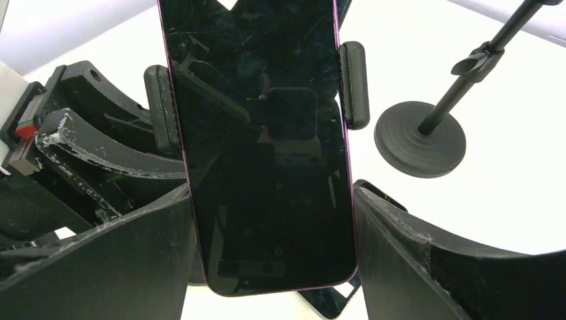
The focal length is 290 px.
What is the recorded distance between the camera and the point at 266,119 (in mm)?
117

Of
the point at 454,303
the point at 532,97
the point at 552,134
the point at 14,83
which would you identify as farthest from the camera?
the point at 532,97

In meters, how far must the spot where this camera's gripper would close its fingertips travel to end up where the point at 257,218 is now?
0.029

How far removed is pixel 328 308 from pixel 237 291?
0.181 meters

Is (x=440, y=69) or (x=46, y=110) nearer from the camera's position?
(x=46, y=110)

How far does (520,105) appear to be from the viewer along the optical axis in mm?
400

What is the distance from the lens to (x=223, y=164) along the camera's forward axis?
11.8cm

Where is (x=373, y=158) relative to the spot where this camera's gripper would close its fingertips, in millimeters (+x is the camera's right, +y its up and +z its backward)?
(119, 19, -214)

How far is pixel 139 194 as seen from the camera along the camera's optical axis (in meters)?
0.166

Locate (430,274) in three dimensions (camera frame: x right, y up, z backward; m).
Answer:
(0.040, -0.031, -0.077)

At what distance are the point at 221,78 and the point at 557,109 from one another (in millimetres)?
496

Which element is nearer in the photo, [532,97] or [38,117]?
[38,117]

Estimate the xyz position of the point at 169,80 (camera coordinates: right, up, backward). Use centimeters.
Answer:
(-4.4, 3.1, -11.3)

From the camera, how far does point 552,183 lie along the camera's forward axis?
0.340 meters

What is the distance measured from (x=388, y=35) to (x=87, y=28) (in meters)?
0.539

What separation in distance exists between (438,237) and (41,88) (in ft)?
0.652

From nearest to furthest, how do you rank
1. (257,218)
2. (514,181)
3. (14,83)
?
1. (257,218)
2. (14,83)
3. (514,181)

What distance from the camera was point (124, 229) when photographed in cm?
8.5

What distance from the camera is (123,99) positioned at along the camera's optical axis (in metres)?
0.179

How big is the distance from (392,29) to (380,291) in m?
0.489

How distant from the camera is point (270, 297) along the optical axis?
286 mm

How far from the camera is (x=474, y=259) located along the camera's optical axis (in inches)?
2.35

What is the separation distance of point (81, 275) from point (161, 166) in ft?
0.360

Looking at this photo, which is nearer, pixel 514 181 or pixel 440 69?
pixel 514 181

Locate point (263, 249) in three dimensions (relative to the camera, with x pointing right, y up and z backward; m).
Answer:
(-0.008, -0.039, -0.124)

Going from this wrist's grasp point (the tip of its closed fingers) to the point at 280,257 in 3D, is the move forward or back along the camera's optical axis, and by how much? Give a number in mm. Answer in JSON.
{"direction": "back", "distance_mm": 24}

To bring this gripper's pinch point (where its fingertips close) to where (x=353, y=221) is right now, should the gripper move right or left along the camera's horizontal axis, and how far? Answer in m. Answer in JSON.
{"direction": "right", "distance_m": 0.034}
